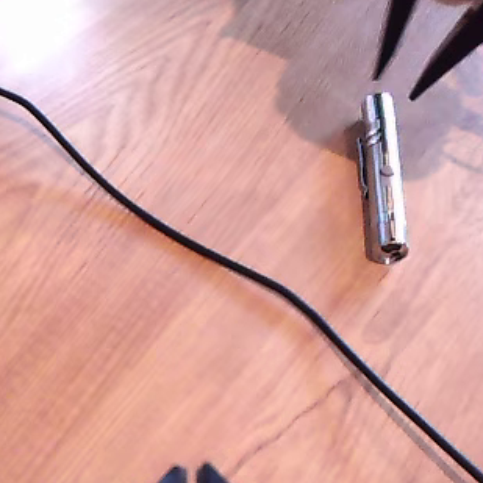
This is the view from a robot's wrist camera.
Looking at the picture, what's the actual width of the pointer located at (379, 197), in mm? A rough figure will do.
22 mm
Estimate depth: the pointer located at (379, 197).
A. 583 mm B. 357 mm C. 951 mm D. 219 mm
B
